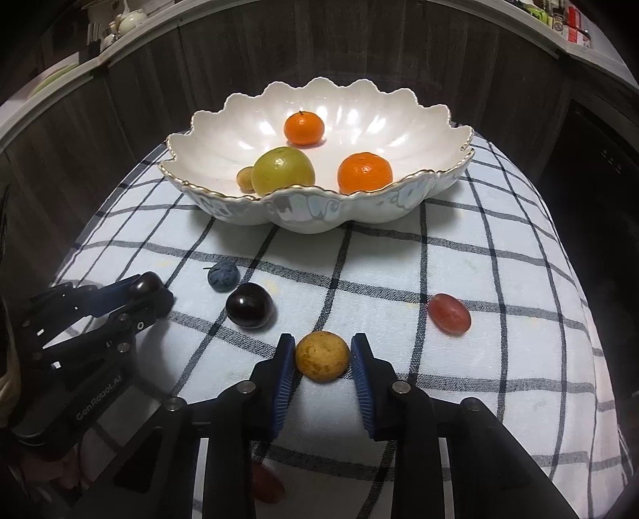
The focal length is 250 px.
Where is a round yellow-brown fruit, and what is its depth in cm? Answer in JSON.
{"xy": [322, 355], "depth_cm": 10.9}
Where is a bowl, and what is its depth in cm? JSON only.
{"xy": [427, 152], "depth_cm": 21.3}
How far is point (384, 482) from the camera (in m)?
0.088
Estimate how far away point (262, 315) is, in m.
0.132
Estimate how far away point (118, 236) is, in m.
0.197
